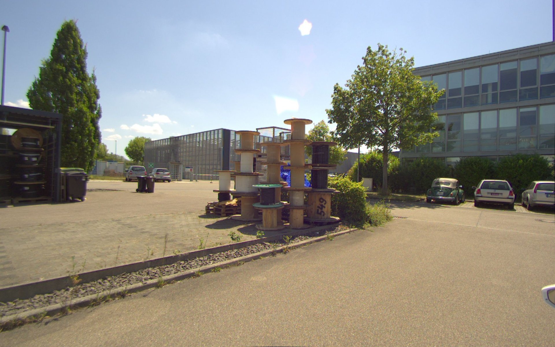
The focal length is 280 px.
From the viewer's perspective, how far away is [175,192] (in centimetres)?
1683

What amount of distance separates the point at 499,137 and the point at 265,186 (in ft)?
79.0

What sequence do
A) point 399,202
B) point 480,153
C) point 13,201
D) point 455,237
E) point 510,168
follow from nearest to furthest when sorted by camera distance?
point 455,237, point 13,201, point 399,202, point 510,168, point 480,153

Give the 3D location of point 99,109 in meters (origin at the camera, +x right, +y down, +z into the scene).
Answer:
(-10.84, -3.85, 17.15)

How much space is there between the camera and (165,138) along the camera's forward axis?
6578 centimetres

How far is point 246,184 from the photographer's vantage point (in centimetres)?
858

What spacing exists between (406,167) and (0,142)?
25.6 meters

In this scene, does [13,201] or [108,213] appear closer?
[108,213]

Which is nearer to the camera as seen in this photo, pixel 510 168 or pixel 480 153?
pixel 510 168

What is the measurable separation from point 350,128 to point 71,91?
17.9m

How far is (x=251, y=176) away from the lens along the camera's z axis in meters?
8.64

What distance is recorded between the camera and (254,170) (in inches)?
374

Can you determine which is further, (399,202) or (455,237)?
(399,202)

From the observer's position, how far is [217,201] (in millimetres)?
9166

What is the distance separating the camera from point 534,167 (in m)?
18.4

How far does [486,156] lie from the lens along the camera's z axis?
69.5 ft

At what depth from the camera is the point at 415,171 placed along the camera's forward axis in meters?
22.6

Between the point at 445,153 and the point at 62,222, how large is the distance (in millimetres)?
26817

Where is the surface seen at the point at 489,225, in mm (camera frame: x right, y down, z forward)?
(6867, 1555, 9293)

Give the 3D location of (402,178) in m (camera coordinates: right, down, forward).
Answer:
(10.41, 0.21, 24.18)

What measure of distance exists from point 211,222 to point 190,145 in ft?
175

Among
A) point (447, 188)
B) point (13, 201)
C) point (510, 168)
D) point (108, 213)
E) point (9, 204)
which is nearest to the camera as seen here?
point (108, 213)

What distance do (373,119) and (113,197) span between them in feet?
51.9
